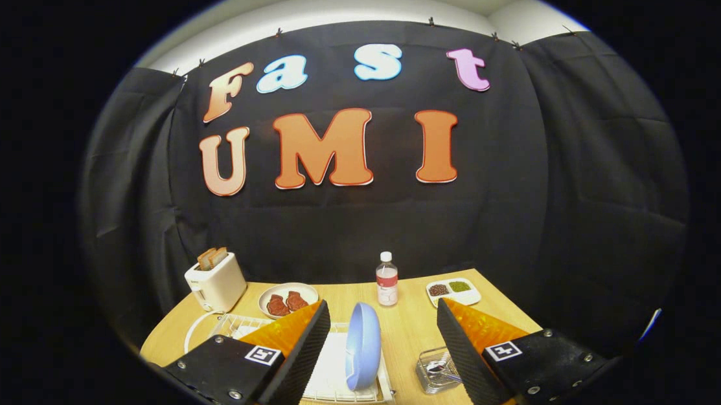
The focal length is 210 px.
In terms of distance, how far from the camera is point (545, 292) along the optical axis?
1.887 ft

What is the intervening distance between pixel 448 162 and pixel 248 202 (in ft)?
2.387

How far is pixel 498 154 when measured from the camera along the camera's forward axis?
0.643 metres

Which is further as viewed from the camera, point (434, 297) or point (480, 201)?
point (480, 201)

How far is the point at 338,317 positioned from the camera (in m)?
0.488

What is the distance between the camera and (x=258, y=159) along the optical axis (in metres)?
0.680

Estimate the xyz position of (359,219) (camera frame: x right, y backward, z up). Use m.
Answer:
(-0.005, -0.703, -0.065)

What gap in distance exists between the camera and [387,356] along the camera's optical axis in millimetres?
327

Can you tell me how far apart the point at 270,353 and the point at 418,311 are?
542 mm

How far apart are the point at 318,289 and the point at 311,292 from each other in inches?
2.08

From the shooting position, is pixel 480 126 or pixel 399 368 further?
pixel 480 126

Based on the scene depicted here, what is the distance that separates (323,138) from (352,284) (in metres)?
0.573

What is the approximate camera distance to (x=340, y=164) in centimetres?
67.0

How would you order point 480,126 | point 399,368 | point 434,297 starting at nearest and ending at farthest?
point 399,368 < point 434,297 < point 480,126

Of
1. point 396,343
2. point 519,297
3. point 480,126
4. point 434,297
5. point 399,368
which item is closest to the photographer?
point 399,368

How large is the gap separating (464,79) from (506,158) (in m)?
0.383

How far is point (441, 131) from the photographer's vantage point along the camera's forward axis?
64.2 cm

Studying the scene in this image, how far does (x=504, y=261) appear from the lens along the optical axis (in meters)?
0.700

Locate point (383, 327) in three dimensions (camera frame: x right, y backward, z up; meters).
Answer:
(0.051, -0.436, -0.354)

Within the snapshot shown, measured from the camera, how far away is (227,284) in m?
0.512

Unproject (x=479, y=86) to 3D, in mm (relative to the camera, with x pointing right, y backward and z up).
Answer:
(436, -603, 529)

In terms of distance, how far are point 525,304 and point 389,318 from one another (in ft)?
2.600

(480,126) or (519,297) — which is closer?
(480,126)
